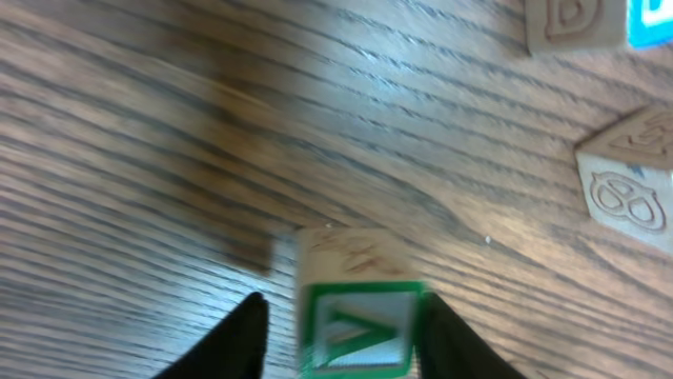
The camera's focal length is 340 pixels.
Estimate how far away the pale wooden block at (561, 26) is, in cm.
8.6
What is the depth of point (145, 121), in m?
0.09
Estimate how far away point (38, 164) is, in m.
0.09
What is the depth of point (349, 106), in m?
0.10
